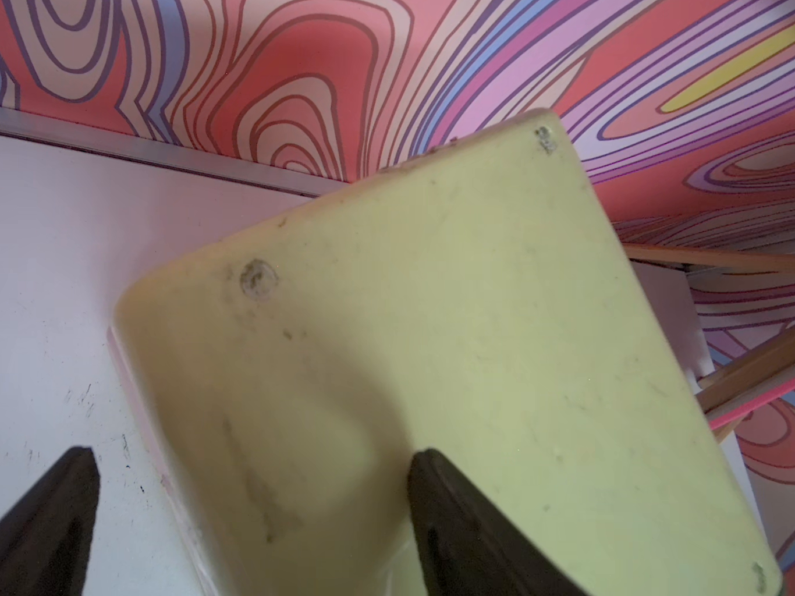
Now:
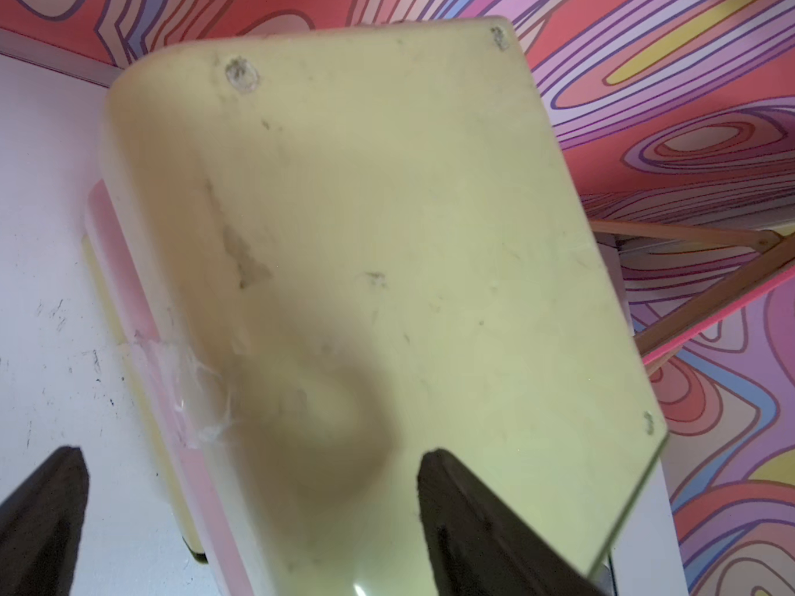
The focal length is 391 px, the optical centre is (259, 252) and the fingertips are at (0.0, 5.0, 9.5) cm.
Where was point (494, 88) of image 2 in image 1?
[544, 203]
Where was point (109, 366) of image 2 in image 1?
[138, 452]
